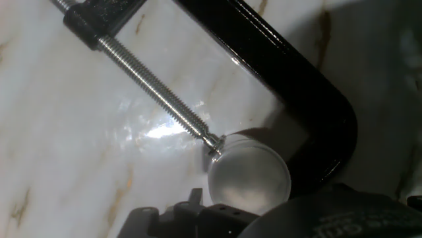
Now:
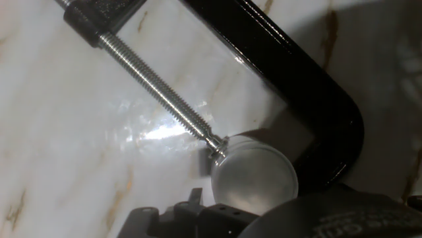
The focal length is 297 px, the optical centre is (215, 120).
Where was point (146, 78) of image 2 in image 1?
[144, 79]
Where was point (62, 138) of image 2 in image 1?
[64, 138]
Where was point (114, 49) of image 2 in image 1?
[113, 51]
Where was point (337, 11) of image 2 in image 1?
[330, 11]
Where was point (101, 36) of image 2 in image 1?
[100, 39]
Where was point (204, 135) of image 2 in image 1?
[201, 134]
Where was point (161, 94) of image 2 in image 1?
[159, 95]
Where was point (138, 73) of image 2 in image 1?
[136, 74]
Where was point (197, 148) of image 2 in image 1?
[195, 147]
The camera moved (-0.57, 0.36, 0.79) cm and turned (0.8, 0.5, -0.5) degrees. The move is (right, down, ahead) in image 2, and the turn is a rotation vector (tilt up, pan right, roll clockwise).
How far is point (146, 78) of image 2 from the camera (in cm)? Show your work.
Match in image 1: (144, 79)
Lens distortion: small
With the camera's turn undone = (144, 79) rotated by (-0.8, -0.5, 0.5) degrees = (142, 83)
Parallax in y = 83 - 78 = 5 px, too small to triangulate
Depth by eye ~ 28.5 cm
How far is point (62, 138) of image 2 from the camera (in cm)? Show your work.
Match in image 1: (64, 138)
Lens distortion: small
With the camera's turn undone = (64, 138) rotated by (-0.8, -0.5, 0.5) degrees = (60, 141)
Parallax in y = 141 - 138 = 3 px, too small to triangulate
Depth by eye ~ 29.7 cm
